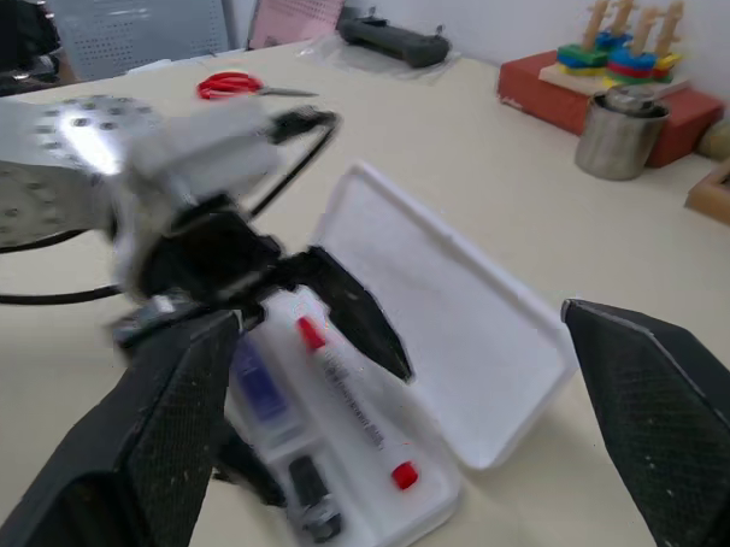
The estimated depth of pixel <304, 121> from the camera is 20 centimetres.
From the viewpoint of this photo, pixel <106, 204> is 21 centimetres away.
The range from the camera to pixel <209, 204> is 17 centimetres.
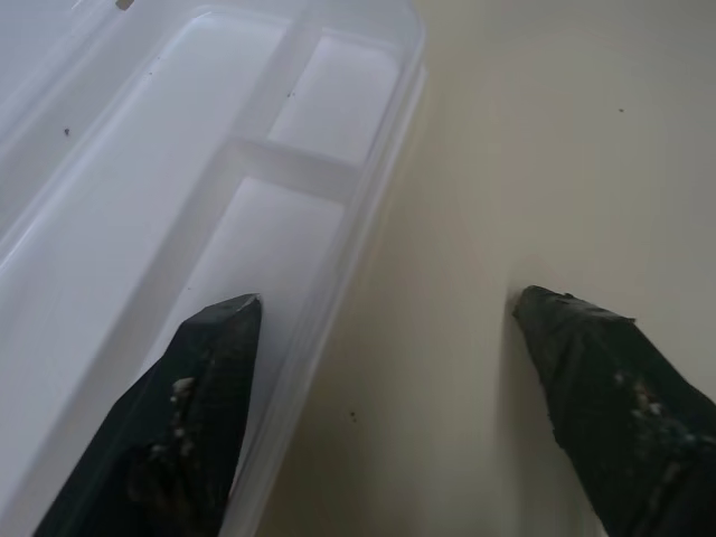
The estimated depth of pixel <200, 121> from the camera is 13 centimetres.
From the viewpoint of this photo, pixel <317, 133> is 13 centimetres away.
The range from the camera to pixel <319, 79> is 14 centimetres.
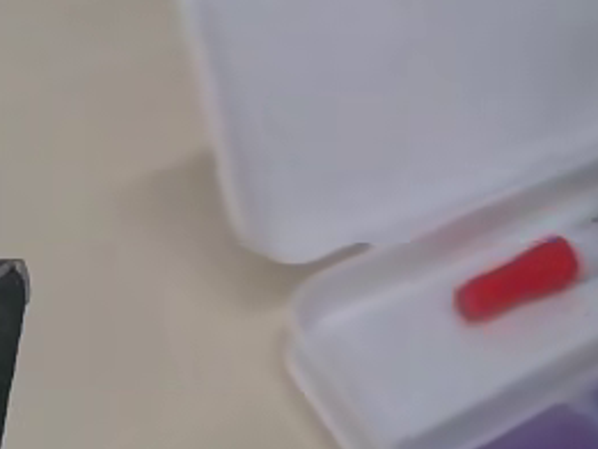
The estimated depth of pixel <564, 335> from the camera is 23 centimetres.
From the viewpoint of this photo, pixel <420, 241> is 24 centimetres away.
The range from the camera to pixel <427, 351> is 23 centimetres.
